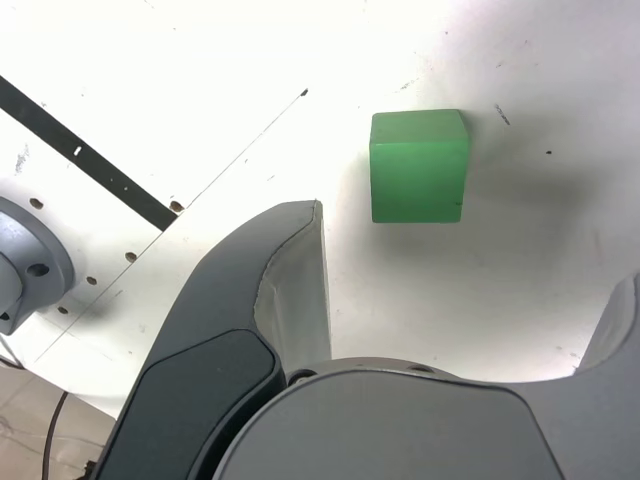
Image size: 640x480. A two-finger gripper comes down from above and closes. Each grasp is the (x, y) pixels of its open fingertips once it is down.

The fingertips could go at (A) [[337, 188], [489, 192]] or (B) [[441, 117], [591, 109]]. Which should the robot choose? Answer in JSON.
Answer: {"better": "A", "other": "finger_hits_object"}

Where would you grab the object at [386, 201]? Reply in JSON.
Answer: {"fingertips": [[350, 158], [480, 154]]}

